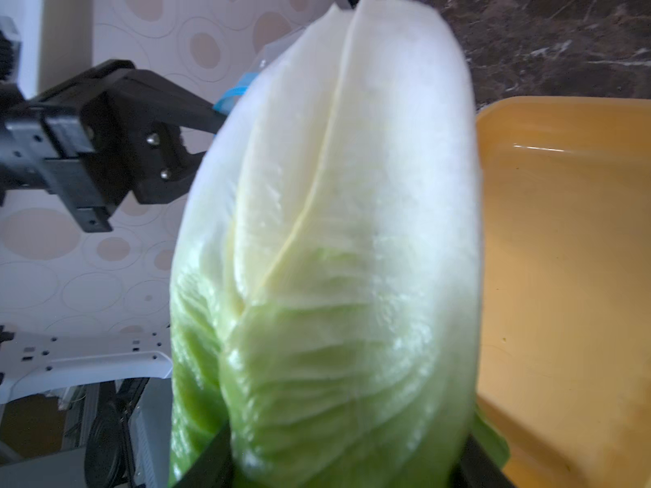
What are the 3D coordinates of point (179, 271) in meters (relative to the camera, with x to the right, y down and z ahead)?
(-0.039, 0.007, 0.076)

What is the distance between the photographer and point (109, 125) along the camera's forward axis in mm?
150

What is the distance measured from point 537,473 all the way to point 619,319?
0.532 feet

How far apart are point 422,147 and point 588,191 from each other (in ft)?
1.184

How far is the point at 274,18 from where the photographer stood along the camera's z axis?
0.618m

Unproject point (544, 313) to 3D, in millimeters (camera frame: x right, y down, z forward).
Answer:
(243, 72, 289)

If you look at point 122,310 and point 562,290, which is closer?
point 562,290

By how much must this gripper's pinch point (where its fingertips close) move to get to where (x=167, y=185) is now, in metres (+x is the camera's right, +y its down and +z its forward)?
(-0.107, -0.085, 0.086)

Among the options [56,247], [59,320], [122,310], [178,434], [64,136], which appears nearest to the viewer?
[178,434]

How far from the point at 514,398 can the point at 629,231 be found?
201 mm

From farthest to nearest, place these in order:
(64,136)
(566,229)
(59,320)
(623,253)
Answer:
(59,320) > (566,229) > (623,253) > (64,136)

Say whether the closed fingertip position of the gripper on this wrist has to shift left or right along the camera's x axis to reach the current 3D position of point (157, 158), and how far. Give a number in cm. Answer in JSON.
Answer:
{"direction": "left", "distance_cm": 10.8}

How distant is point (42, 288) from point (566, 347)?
2.946 ft

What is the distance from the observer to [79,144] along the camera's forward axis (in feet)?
0.452

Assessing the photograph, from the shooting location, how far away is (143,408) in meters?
0.810

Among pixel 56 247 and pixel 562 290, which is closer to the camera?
pixel 562 290

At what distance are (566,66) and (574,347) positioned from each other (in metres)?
0.328

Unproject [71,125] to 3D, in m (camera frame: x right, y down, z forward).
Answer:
(-0.116, -0.051, 0.132)

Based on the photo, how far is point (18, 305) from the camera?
0.590m

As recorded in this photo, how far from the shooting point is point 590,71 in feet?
1.038

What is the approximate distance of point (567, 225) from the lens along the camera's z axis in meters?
0.293

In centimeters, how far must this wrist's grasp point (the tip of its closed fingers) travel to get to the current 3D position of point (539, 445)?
30.9

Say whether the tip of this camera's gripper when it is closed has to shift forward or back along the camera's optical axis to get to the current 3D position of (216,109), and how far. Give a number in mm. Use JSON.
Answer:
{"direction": "forward", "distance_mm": 80}

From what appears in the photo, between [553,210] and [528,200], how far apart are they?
2.9cm

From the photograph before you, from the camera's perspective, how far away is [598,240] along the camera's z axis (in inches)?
10.75

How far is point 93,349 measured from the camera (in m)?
0.389

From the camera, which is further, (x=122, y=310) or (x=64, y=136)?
(x=122, y=310)
